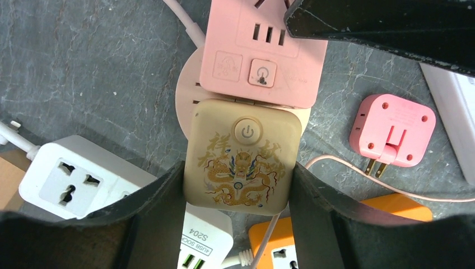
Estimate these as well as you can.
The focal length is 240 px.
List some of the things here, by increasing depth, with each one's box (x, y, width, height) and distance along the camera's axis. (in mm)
1. pink plug adapter: [200, 0, 127, 108], 117 mm
2. white power strip: [19, 136, 137, 83], 172 mm
3. pink round power socket: [175, 47, 136, 92], 172 mm
4. white power strip: [177, 203, 57, 66], 190 mm
5. white power strip: [421, 64, 54, 120], 200 mm
6. pink plug adapter: [350, 94, 86, 84], 207 mm
7. orange power strip: [249, 193, 183, 76], 215 mm

